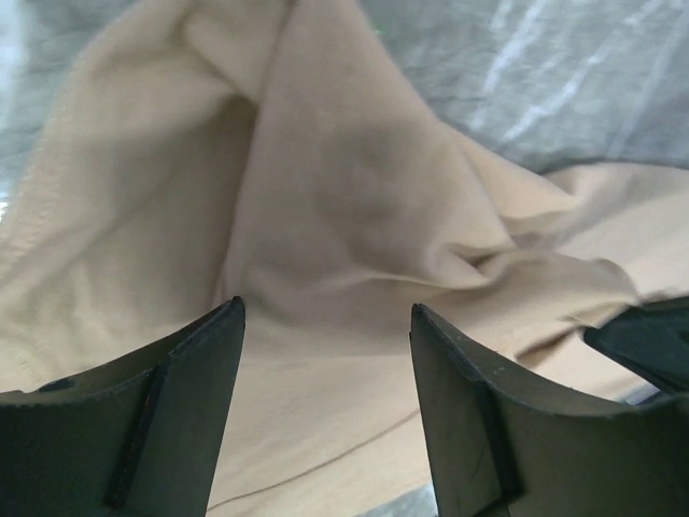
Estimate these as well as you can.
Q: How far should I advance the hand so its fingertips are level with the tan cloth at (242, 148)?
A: About 1.1 inches.
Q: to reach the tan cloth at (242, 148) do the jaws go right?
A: No.
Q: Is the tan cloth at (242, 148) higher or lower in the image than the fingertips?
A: Higher.
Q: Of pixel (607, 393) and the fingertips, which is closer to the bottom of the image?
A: Pixel (607, 393).
